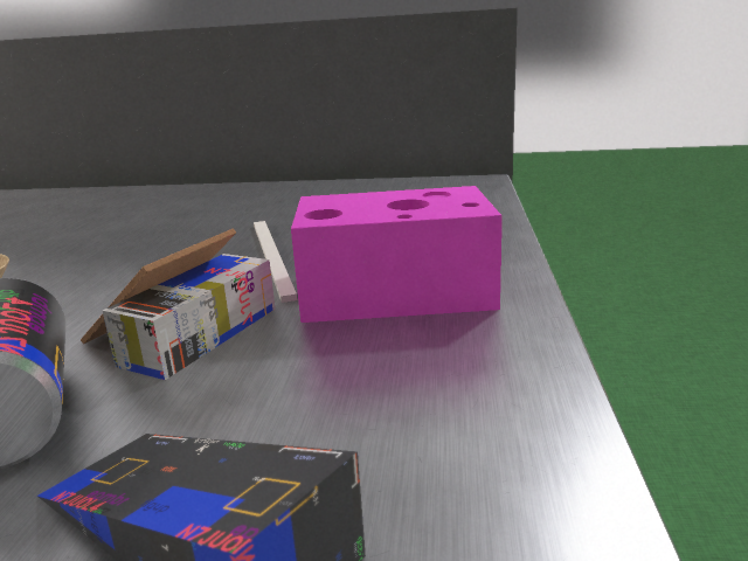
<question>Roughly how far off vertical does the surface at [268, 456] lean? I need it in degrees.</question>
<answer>72</answer>
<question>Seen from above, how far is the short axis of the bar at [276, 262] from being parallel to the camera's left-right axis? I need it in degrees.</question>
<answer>14</answer>
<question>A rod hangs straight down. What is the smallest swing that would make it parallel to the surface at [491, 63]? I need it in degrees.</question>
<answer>0</answer>
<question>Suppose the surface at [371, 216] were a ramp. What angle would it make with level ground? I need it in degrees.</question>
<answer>0</answer>
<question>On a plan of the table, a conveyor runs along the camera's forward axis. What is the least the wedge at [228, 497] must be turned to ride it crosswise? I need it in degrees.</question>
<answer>37</answer>
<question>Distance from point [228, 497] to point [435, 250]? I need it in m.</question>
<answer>0.259</answer>
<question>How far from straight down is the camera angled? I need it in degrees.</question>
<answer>69</answer>
